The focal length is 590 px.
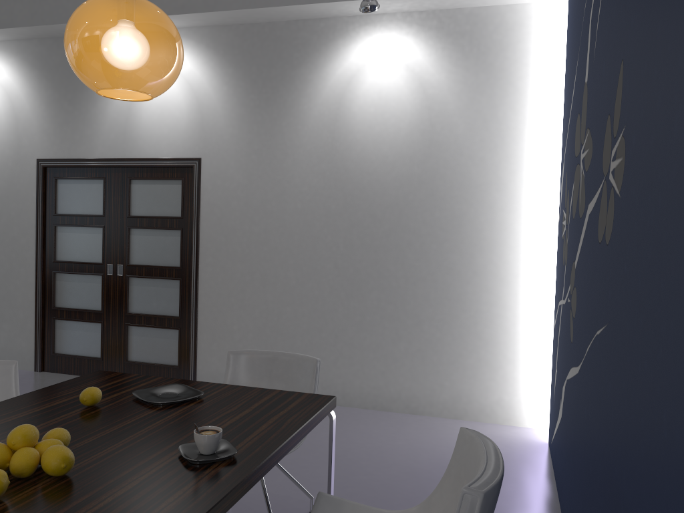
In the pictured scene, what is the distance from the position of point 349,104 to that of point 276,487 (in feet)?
9.76

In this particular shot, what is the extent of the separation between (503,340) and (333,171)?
75.2 inches

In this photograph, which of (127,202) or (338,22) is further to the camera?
(127,202)

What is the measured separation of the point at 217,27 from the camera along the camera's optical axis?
513 centimetres

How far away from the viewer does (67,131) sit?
5.59 metres

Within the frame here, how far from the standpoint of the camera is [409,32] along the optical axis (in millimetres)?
4679

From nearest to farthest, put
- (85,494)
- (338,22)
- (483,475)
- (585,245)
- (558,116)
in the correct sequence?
(85,494) → (483,475) → (585,245) → (558,116) → (338,22)

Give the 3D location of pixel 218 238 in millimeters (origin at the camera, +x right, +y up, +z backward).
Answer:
(-1086, 161, -5190)

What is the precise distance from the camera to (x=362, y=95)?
15.7 ft

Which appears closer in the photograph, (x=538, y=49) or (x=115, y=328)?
(x=538, y=49)

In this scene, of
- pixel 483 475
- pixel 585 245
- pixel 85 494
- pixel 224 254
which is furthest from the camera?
pixel 224 254

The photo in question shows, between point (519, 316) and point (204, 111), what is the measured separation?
10.4 ft

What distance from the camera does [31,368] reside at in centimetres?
578

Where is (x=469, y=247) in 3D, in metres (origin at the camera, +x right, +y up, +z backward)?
(0.99, 0.07, -4.60)

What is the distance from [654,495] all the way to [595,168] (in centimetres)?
145

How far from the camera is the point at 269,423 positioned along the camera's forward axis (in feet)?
6.60

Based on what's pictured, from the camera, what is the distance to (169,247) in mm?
5366

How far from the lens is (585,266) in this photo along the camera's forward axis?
8.37 feet

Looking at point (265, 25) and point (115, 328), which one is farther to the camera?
point (115, 328)

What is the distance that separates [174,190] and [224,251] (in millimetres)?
748

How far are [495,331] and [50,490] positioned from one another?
3644mm

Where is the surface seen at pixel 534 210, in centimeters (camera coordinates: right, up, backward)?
(145, 35, -446)

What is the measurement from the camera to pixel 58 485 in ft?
4.88
